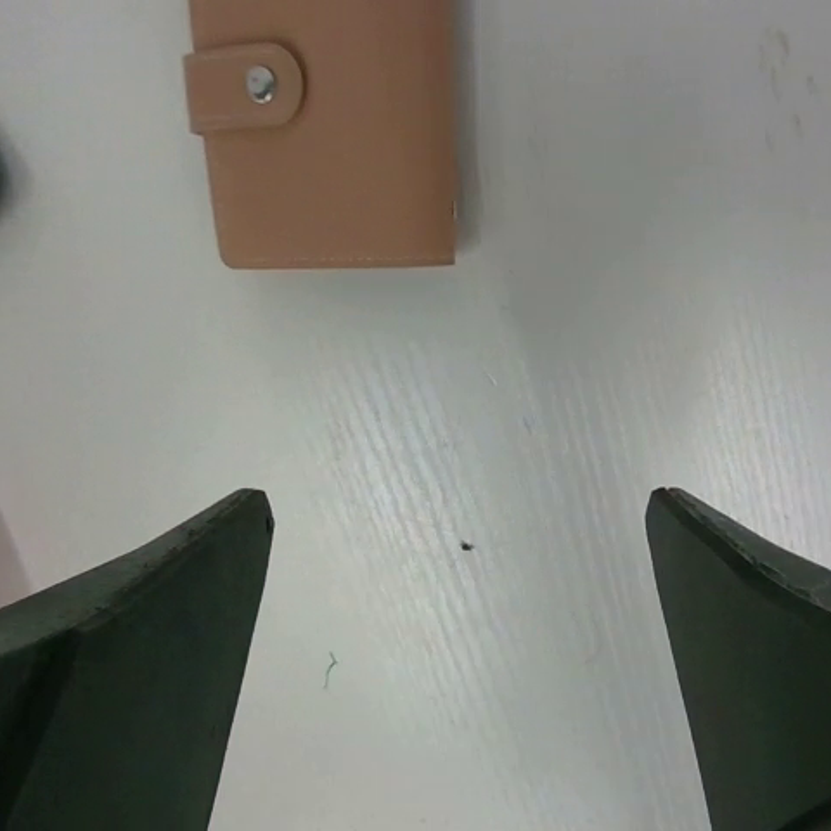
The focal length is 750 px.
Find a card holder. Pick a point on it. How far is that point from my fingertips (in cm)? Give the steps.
Where the fingertips would meet: pixel (455, 502), depth ≈ 15.0 cm
Card holder: pixel (322, 87), depth ≈ 20.8 cm
Forward = object depth - fingertip depth = 20.8 - 15.0 = 5.8 cm
Right of the fingertips ≈ -3.8 cm
Down from the fingertips ≈ -10.9 cm
Distance = √(forward² + right² + down²) = √(5.8² + (-3.8)² + (-10.9)²) = 12.9 cm
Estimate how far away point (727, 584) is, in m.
0.105
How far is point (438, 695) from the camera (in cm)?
27.7
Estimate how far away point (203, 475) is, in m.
0.274
